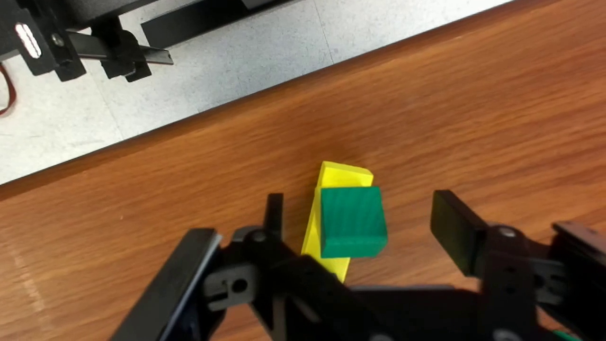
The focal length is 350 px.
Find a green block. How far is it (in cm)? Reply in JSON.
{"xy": [352, 221], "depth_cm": 18.0}
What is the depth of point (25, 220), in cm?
22.1
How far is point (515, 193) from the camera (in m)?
0.222
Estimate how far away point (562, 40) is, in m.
0.197
